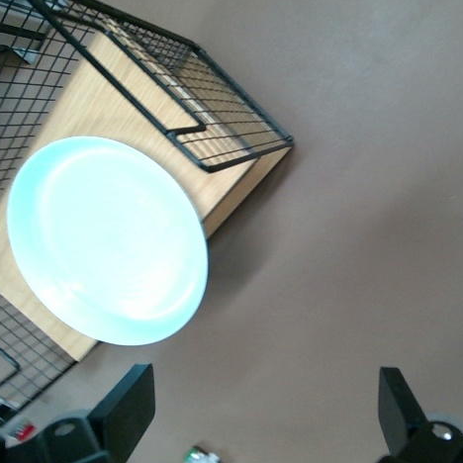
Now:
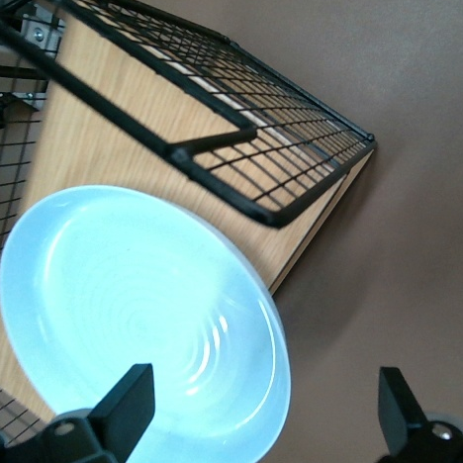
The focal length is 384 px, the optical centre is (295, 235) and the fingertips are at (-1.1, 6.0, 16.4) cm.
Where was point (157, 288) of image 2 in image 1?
[127, 211]
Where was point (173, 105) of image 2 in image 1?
[158, 98]
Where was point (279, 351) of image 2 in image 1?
[202, 260]
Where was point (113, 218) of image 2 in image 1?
[105, 160]
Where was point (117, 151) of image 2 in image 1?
[115, 118]
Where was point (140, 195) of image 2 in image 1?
[128, 148]
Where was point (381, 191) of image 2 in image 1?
[291, 178]
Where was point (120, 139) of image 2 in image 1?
[118, 111]
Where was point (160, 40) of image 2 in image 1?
[150, 44]
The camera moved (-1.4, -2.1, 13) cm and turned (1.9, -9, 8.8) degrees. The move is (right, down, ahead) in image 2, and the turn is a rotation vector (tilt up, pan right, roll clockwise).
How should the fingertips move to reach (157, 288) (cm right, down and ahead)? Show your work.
Same point in image 1: (127, 211)
Lens distortion: small
With the camera's turn undone = (127, 211) rotated by (-1.9, 9, -8.8) degrees = (194, 245)
Parallax in y = 245 − 288 = -43 px
Pixels from centre = 245 − 235 = 10 px
Depth = (focal length × move down − pixels from centre × move ahead) ÷ parallax = (384 × (-2.1) − 10 × 13) ÷ (-43) = (-806.4 − 130) ÷ (-43) = -936.4 ÷ (-43) = 21.8 cm
Right of the camera = (x − centre x) × depth ÷ focal length = (157 − 295) × 21.8 ÷ 384 = -7.8 cm
Down from the camera = (y − centre y) × depth ÷ focal length = (288 − 235) × 21.8 ÷ 384 = 3.0 cm
Offset = (right, down, depth) − fingertips = (-7.8, 3.0, 21.8) − (-1.1, 6.0, 16.4) = (-6.7, -3.0, 5.4) cm
Would the fingertips close on that exact spot? no
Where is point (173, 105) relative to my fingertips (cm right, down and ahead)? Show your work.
Same point in image 1: (158, 98)
Lens distortion: small
With the camera's turn undone = (158, 98) rotated by (-1.9, 9, -8.8) degrees = (207, 135)
Parallax in x = 207 − 173 = 34 px
Pixels from centre = 207 − 295 = -88 px
Depth = (focal length × move right − pixels from centre × move ahead) ÷ parallax = (384 × (-1.4) − (-88) × 13) ÷ 34 = (-537.6 − (-1144)) ÷ 34 = 606.4 ÷ 34 = 17.8 cm
Right of the camera = (x − centre x) × depth ÷ focal length = (173 − 295) × 17.8 ÷ 384 = -5.7 cm
Down from the camera = (y − centre y) × depth ÷ focal length = (105 − 235) × 17.8 ÷ 384 = -6.0 cm
Offset = (right, down, depth) − fingertips = (-5.7, -6.0, 17.8) − (-1.1, 6.0, 16.4) = (-4.6, -12.0, 1.4) cm
Would the fingertips close on that exact spot? no
